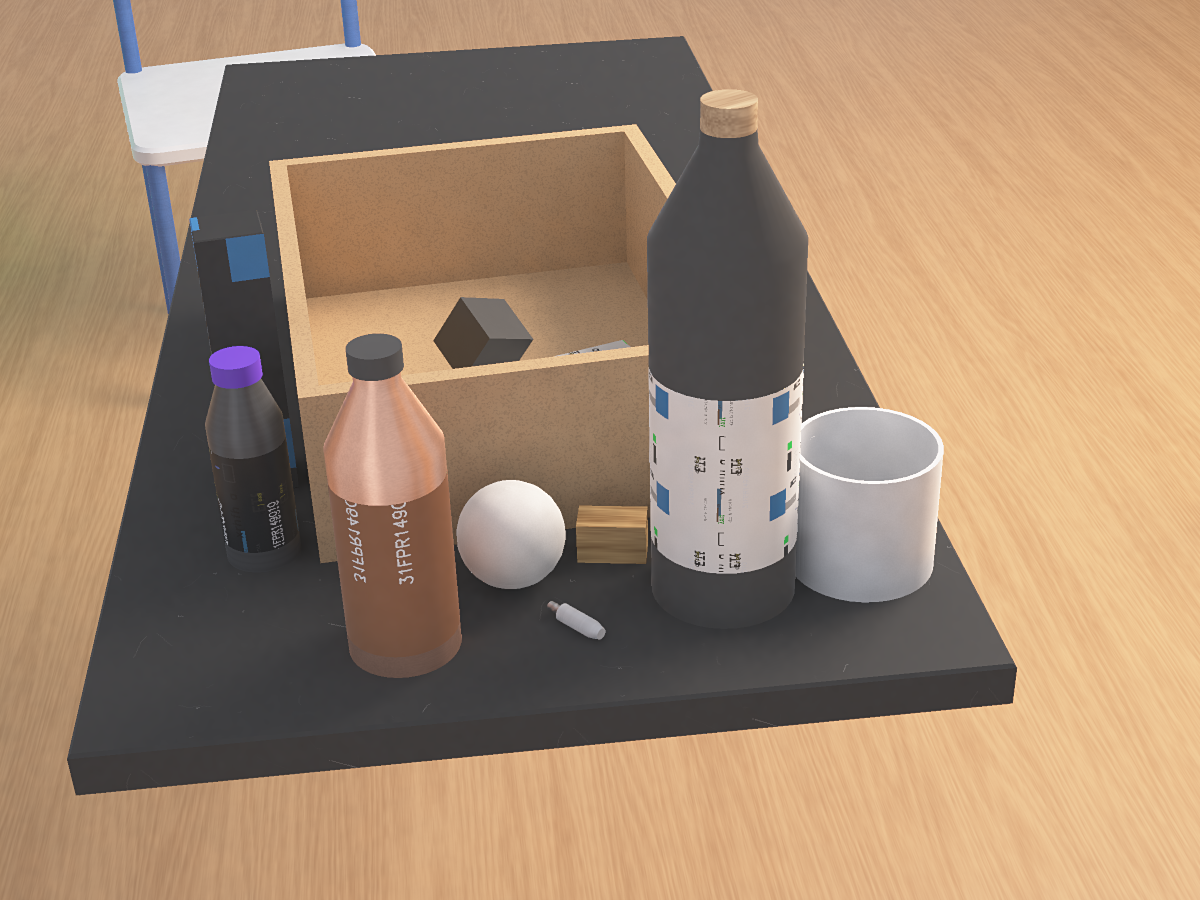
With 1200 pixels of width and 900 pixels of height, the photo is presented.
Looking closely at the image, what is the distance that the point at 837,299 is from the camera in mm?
3124

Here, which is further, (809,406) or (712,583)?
(809,406)

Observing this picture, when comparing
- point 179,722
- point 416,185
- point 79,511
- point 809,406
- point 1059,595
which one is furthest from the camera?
point 79,511

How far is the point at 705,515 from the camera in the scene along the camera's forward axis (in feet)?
3.186

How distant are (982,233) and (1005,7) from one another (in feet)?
5.061

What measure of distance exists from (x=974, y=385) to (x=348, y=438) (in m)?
2.067

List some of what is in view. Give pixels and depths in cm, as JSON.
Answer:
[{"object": "mug", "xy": [867, 518], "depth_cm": 99.8}]

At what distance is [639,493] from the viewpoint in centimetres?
110.4

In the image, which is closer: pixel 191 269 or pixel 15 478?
pixel 191 269

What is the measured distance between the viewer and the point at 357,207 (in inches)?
54.20

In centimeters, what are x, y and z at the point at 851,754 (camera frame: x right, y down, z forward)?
(30.4, 36.8, 205.5)

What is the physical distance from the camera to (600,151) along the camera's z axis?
139.6cm

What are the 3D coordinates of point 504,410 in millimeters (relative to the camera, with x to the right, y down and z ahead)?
(-59, -24, 1052)

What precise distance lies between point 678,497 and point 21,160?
3247 mm

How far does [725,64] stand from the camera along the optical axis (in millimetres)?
4292

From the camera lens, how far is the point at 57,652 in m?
2.272

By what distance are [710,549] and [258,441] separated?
11.06 inches

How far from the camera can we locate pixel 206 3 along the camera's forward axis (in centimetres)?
488.5
